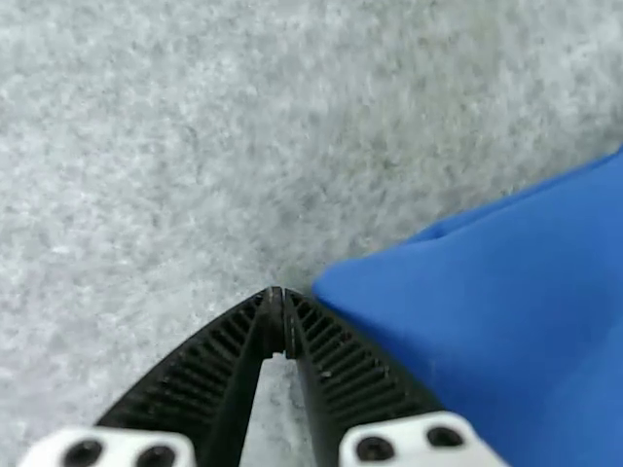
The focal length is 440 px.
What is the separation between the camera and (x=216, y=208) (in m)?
0.13

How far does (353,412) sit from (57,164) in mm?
105

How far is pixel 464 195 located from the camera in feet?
0.43

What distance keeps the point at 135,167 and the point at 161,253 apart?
2.6 centimetres

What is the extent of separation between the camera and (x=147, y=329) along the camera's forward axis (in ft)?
0.43

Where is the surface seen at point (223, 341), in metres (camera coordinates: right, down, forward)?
(-0.018, 0.027, 0.105)

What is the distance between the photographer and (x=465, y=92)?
0.13 meters

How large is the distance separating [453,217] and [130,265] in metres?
0.10

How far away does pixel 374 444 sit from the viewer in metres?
0.07

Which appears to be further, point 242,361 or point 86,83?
point 86,83

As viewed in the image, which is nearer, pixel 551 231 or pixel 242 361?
pixel 242 361

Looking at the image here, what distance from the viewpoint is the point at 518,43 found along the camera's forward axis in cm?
13.0

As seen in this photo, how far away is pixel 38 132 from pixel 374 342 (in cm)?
10.9

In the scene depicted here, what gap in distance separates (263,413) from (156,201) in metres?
0.07

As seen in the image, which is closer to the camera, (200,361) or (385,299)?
(200,361)

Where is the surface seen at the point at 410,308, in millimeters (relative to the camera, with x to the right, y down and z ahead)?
(31, 23, 123)

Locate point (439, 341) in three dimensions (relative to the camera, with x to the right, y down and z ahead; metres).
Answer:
(0.039, 0.032, 0.124)

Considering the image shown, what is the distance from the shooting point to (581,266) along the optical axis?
0.412 feet

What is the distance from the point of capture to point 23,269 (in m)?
0.13

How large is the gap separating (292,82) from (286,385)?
0.292 feet

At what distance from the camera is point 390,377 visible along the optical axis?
0.298 ft
